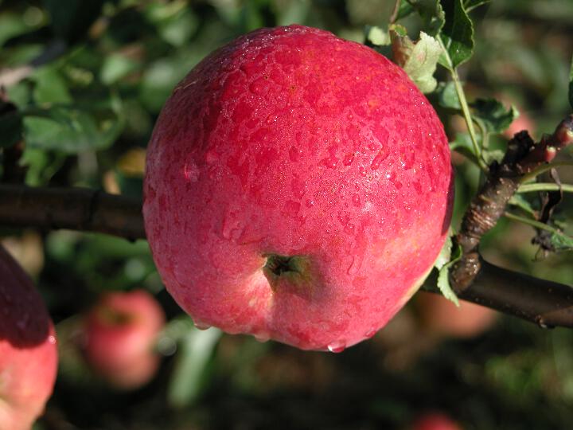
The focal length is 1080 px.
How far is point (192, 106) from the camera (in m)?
0.299
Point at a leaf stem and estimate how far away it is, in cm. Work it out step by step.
Location: (463, 106)
Opposite edges: (439, 36), (485, 171)
Apparent size = √((485 - 439)² + (171 - 36)²) = 143 px
Physical size ≈ 4.2 cm
Depth = focal length × physical size / apparent size = 1080 × 4.2 / 143 = 31.7 cm
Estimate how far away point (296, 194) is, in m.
0.286
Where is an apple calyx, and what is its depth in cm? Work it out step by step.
Location: (288, 272)
Opposite edges: (264, 265), (313, 279)
Apparent size = √((313 - 264)² + (279 - 265)²) = 51 px
Physical size ≈ 1.4 cm
Depth = focal length × physical size / apparent size = 1080 × 1.4 / 51 = 29.6 cm
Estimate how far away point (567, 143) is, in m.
0.294
